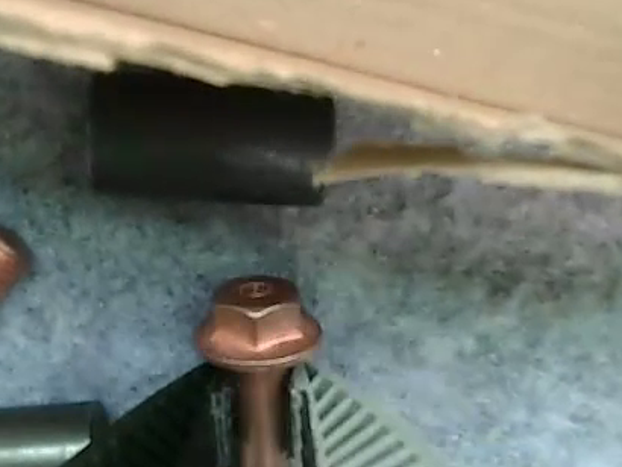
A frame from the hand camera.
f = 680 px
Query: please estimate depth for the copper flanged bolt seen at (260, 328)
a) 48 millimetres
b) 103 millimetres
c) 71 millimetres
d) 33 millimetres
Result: b
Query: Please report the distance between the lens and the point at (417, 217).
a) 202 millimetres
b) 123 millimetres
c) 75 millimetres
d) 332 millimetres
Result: b
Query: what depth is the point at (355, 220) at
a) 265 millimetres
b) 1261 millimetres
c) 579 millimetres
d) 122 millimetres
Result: d
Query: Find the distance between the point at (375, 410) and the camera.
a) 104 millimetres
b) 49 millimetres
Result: a
